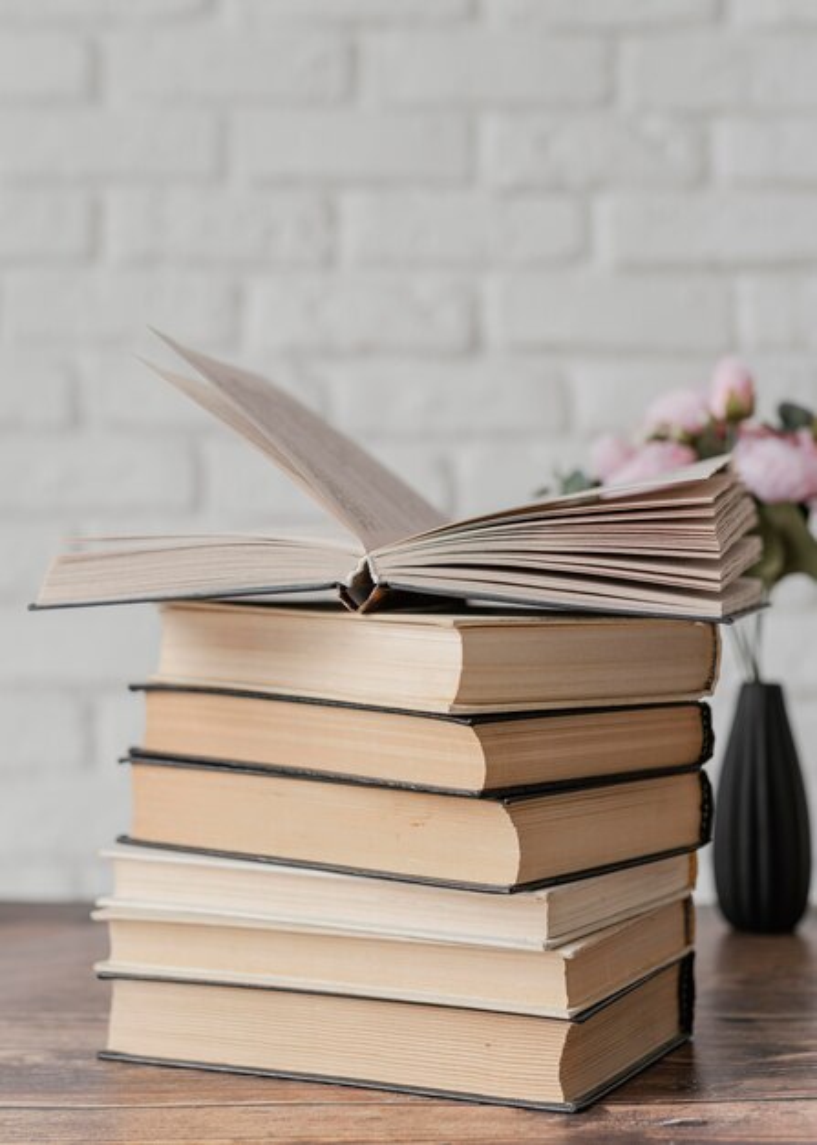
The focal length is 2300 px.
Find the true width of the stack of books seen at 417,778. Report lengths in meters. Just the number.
0.230
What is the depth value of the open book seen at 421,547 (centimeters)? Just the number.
83.1
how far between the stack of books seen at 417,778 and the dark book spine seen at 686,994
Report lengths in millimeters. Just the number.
181
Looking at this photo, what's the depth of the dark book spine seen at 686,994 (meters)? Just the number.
0.941
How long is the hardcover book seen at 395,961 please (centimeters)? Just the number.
21.2
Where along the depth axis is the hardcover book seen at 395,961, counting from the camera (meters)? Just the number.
0.849
